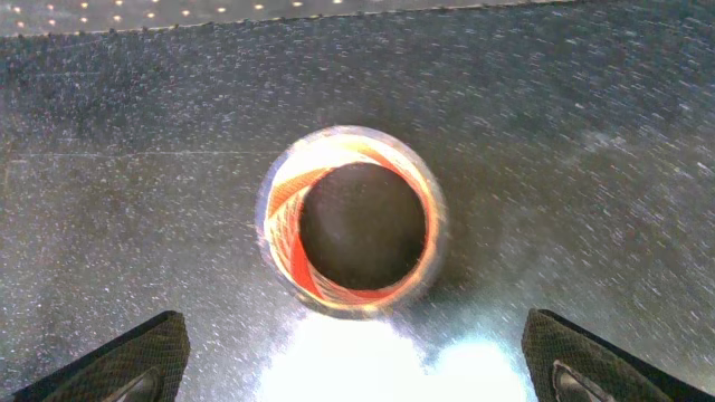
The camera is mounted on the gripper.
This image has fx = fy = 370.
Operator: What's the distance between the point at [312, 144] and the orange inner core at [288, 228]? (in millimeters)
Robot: Straight line: 51 millimetres.
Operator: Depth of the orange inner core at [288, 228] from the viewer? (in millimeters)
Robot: 201 millimetres or so.
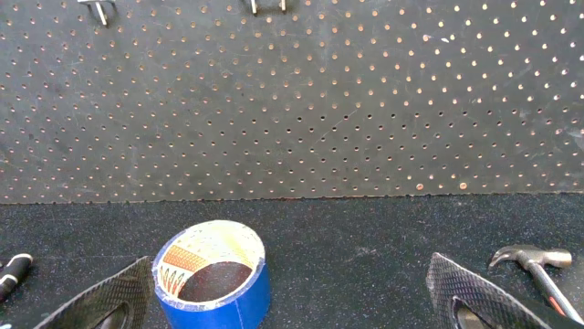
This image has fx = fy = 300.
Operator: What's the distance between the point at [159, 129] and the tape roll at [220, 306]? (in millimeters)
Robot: Straight line: 227 millimetres.
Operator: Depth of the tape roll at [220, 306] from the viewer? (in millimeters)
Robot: 207 millimetres or so.
